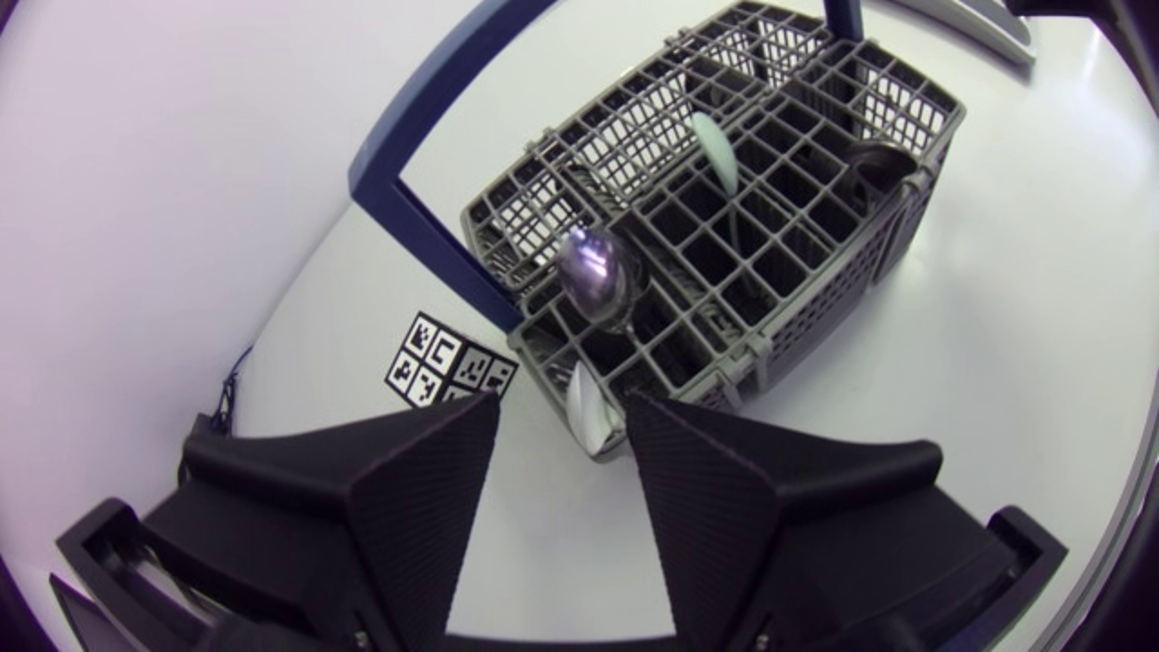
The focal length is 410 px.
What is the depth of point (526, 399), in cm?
28.7
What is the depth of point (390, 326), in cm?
39.3
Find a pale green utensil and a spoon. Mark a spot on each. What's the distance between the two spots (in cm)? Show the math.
Pale green utensil: at (714, 145), depth ~ 12.7 cm
Spoon: at (589, 413), depth ~ 13.2 cm
Offset in the image plane ~ 10.0 cm
Depth offset = 13.2 - 12.7 = 0.5 cm
Total distance = sqrt(offset in the image plane**2 + depth offset**2) = sqrt(10.0**2 + 0.5**2) = 10.0 cm
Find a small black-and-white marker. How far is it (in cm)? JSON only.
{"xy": [448, 359], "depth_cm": 25.5}
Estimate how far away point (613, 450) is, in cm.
13.0
